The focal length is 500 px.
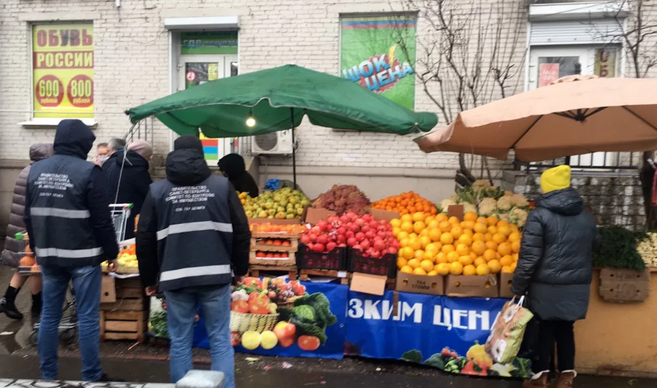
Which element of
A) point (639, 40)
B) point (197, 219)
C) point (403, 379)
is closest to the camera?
point (197, 219)

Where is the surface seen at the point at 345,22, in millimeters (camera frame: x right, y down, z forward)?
(303, -3006, 8734)

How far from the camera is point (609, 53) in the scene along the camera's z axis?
324 inches

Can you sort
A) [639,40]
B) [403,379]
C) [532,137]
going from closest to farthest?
[403,379]
[532,137]
[639,40]

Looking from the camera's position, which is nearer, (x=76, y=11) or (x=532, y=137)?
(x=532, y=137)

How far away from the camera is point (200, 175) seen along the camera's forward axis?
324cm

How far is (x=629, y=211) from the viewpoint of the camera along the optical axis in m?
7.32

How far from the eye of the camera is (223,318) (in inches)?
136

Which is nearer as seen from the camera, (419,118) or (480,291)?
(480,291)

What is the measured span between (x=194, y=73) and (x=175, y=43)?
2.04 ft

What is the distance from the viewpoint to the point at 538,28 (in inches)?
326

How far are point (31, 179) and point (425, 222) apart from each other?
136 inches

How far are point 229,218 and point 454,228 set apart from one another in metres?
2.29

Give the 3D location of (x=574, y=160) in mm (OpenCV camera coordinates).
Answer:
(4154, -568, 8391)

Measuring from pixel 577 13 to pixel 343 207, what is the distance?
18.1 feet

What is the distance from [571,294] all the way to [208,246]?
2677 millimetres

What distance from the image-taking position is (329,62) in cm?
867

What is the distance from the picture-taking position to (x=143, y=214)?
3314mm

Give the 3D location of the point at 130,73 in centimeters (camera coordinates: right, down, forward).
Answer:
(-366, -223, 919)

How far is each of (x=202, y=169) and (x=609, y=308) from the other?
362cm

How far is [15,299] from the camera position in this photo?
5.70 meters

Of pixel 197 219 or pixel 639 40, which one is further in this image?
pixel 639 40

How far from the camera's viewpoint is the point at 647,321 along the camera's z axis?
14.1ft
